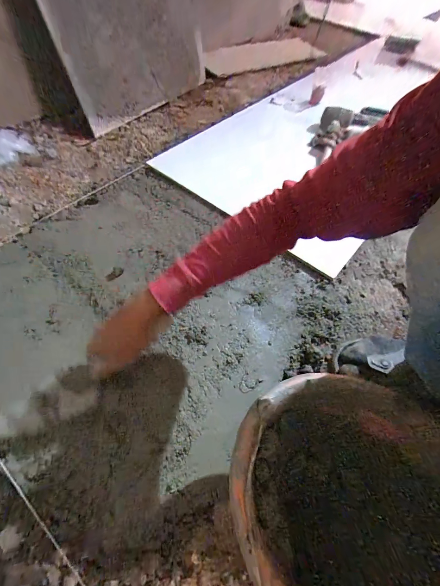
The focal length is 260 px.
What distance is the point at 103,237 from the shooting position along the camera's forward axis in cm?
58.9

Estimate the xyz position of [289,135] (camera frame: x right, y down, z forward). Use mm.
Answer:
(266, -615, 1066)

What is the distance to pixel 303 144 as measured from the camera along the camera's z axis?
3.669 feet

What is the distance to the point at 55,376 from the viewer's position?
399 millimetres

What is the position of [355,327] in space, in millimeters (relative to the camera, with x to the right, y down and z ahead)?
(277, 72, 563)

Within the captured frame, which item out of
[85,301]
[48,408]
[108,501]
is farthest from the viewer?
[85,301]

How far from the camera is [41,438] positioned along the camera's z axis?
1.154ft

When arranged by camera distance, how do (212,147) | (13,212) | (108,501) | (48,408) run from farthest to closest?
(212,147) > (13,212) > (48,408) > (108,501)

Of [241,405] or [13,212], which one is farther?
[13,212]

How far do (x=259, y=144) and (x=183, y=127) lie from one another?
0.987ft

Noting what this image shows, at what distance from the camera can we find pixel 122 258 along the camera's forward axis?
560mm

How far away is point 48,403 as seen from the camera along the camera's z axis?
1.233 ft

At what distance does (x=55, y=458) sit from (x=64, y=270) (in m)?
0.347

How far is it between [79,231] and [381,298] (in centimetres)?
70.7

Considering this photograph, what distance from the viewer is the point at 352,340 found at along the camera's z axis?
1.752ft

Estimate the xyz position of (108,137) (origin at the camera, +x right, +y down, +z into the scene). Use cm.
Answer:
(-39.0, -53.7, 89.0)

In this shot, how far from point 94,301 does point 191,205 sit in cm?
34.7

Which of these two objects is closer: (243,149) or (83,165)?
(83,165)

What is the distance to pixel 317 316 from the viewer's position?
0.544 m

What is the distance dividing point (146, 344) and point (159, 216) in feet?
1.130

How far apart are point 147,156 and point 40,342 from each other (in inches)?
28.18

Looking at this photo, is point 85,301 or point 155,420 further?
point 85,301

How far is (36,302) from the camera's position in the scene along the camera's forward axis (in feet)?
1.568
